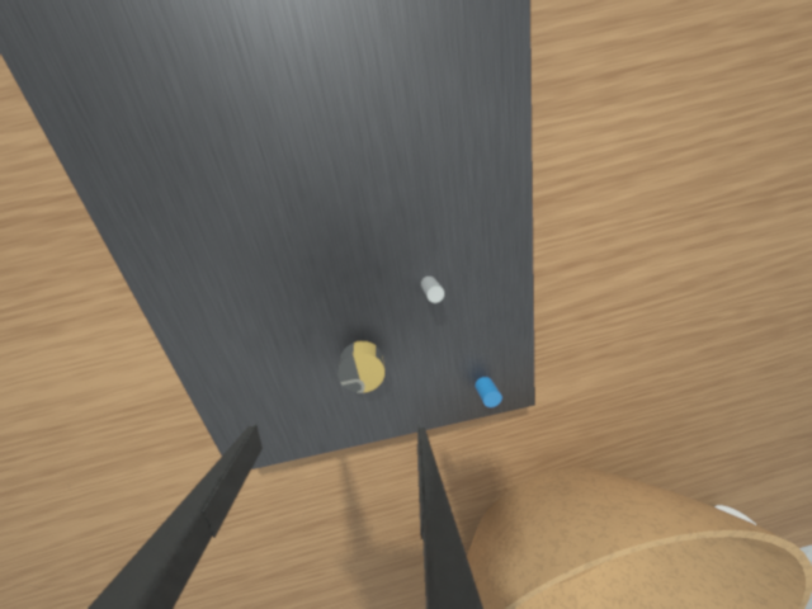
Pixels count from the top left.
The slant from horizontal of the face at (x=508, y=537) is 57°.
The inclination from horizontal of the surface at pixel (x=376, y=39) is 0°.
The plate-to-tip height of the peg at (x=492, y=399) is 1.3 centimetres.
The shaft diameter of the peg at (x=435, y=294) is 0.7 centimetres.
